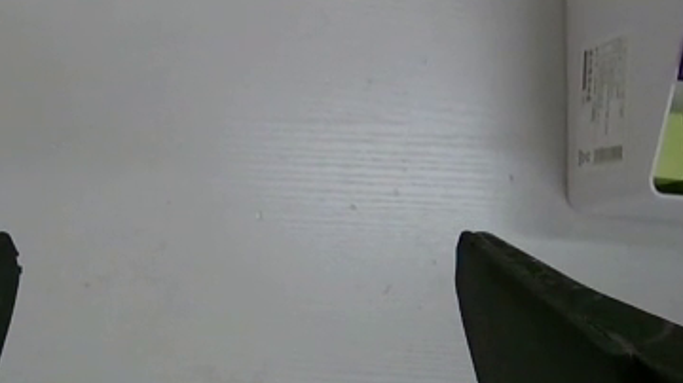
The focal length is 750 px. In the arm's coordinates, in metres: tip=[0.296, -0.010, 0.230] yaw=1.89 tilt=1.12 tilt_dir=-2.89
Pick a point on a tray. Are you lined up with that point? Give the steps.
Tray: pixel (606, 82)
Where the gripper would land, going straight down: (187, 302)
Offset right in the image ≈ 0.206 m
Offset up in the image ≈ 0.107 m
Image right, in the arm's axes = (cos(yaw), sin(yaw)) = (cos(1.89), sin(1.89)) = (-0.314, 0.949)
Image up, in the arm's axes = (-sin(yaw), cos(yaw)) = (-0.949, -0.314)
Move = offset right * image right + offset up * image up = 0.206 * (-0.314, 0.949) + 0.107 * (-0.949, -0.314) = (-0.166, 0.162) m
Goal = tip + move = (0.296, -0.010) + (-0.166, 0.162) = (0.130, 0.152) m
Length of the move = sqrt((-0.166)^2 + 0.162^2) = 0.232 m
Lined up (within 0.02 m)? 0.232 >= 0.02, so no
